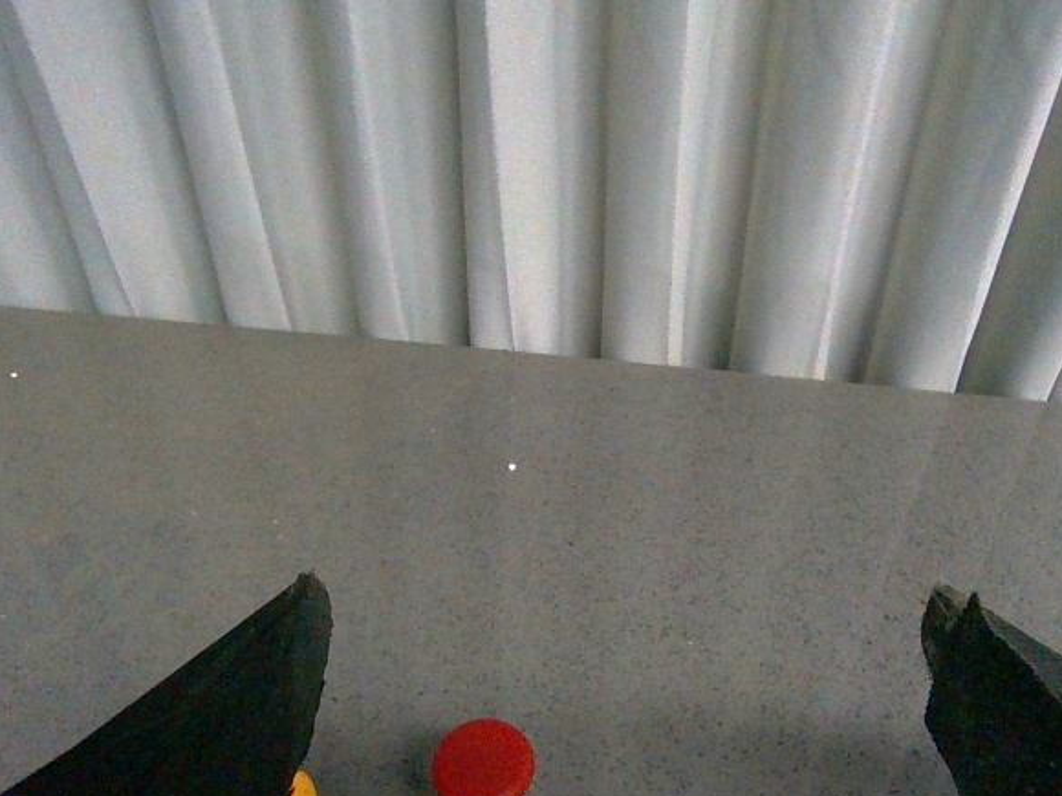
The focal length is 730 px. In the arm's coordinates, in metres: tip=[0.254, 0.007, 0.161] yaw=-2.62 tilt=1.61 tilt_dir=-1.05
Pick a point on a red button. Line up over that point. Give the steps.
Red button: at (484, 769)
Where the gripper would land: below the picture
Error right in the picture ≈ -0.030 m
Error up in the picture ≈ 0.100 m
Picture right, in the arm's axes = (cos(yaw), sin(yaw)) = (cos(-2.62), sin(-2.62)) = (-0.867, -0.498)
Picture up, in the arm's axes = (-sin(yaw), cos(yaw)) = (0.498, -0.867)
Move = error right × picture right + error up × picture up = -0.030 × (-0.867, -0.498) + 0.100 × (0.498, -0.867) = (0.076, -0.072) m
Goal = tip + move = (0.254, 0.007) + (0.076, -0.072) = (0.330, -0.065) m
Distance to move = √(0.076² + (-0.072)²) = 0.105 m
Lined up to begin with (within 0.02 m)? 0.105 ≥ 0.02, so no
